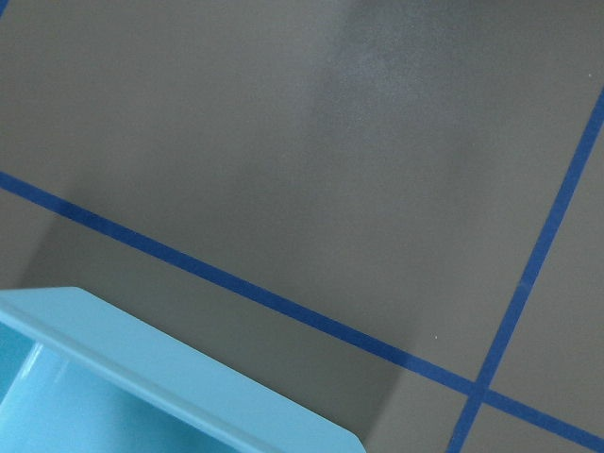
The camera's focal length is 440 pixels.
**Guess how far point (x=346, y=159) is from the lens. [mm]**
290

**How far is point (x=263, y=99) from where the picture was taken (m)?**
0.29

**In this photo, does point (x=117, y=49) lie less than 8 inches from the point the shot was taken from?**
no

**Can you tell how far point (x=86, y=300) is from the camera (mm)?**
266

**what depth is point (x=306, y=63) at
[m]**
0.29

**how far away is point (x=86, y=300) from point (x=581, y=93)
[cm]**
35

